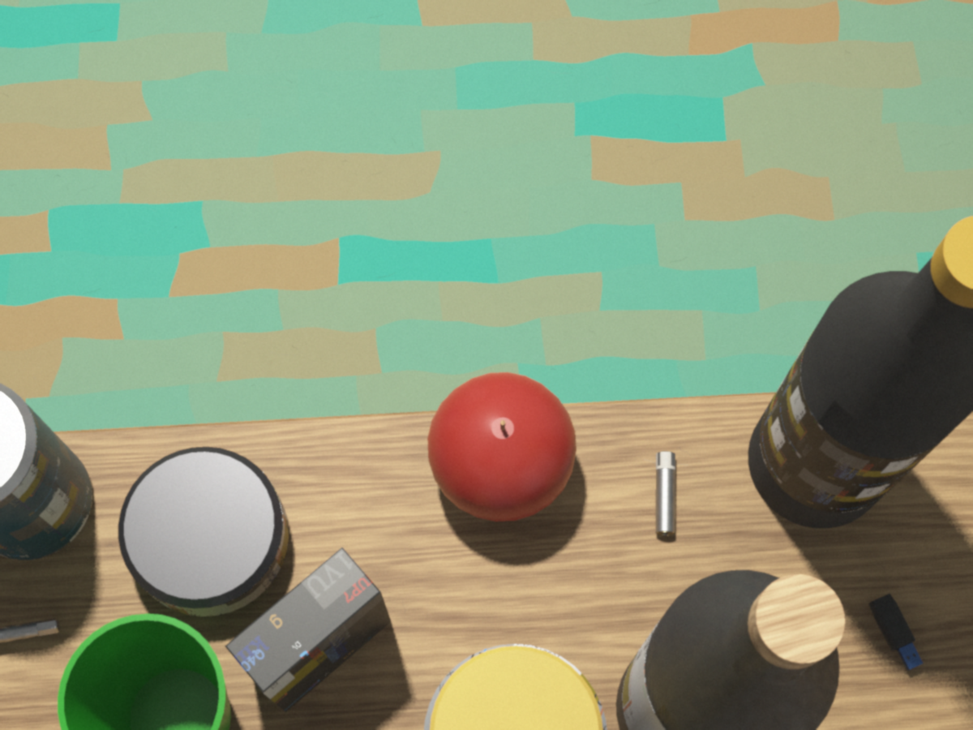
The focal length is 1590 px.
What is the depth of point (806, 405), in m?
0.72
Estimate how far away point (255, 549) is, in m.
0.81
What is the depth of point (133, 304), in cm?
164.1
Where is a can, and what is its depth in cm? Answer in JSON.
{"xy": [203, 531], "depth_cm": 81.6}
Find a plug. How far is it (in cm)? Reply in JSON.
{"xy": [895, 629], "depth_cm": 82.7}
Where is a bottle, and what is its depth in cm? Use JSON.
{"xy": [870, 390], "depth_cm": 66.5}
